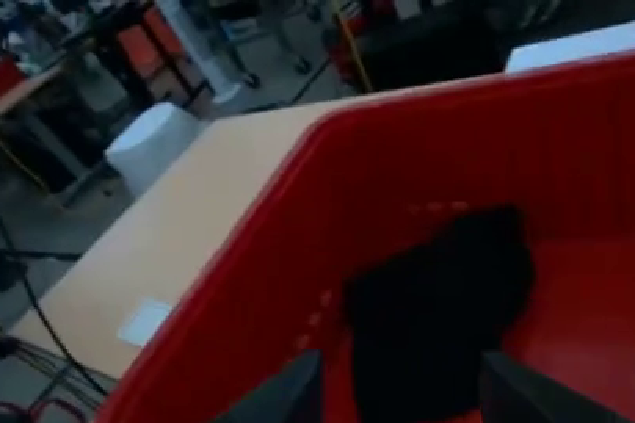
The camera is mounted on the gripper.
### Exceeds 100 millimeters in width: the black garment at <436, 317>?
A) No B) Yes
B

